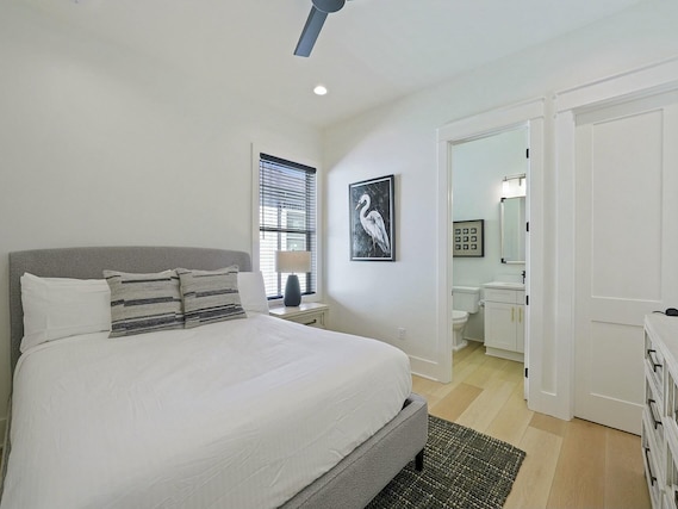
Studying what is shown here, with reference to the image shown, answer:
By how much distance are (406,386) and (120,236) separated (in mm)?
2372

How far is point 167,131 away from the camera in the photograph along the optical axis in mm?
2626

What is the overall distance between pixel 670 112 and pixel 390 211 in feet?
6.74

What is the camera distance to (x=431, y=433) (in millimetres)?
1950

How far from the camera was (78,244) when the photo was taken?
2.23 metres

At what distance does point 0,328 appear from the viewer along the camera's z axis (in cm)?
200

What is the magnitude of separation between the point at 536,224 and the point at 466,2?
5.12 feet

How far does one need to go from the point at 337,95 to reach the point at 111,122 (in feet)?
6.34

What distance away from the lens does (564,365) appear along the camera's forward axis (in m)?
2.05

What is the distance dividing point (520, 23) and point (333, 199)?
2.34 m

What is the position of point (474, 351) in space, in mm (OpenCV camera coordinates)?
(1696, 1195, 3568)

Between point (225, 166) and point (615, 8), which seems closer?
point (615, 8)

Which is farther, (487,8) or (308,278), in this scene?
(308,278)

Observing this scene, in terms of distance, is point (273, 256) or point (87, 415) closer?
point (87, 415)

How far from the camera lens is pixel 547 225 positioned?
2124 mm

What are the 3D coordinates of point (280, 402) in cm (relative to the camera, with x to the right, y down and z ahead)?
(-20, 51, 104)

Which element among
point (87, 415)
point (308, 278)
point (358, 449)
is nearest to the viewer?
point (87, 415)

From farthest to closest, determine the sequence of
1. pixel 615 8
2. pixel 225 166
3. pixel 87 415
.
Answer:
pixel 225 166
pixel 615 8
pixel 87 415

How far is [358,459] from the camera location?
3.85 ft

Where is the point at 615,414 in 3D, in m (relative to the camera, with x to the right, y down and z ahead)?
(1.88, 1.08, 1.90)

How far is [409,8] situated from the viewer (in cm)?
190

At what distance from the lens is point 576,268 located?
2.04 metres

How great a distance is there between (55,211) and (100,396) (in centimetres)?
172
